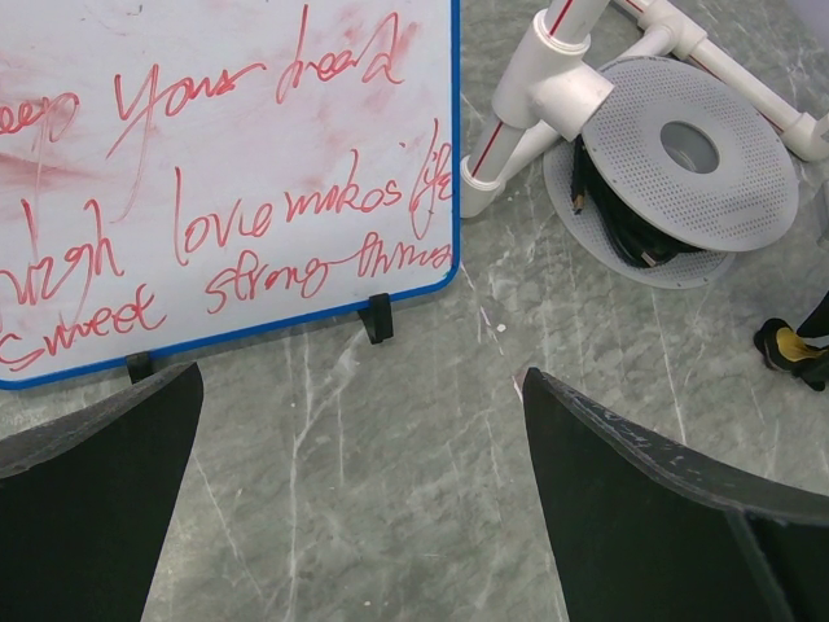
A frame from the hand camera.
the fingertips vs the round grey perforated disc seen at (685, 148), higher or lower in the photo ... Lower.
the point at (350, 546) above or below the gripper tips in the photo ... Below.
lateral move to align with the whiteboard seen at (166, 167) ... Left 4.4 in.
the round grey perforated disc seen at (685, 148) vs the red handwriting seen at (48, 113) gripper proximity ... The red handwriting.
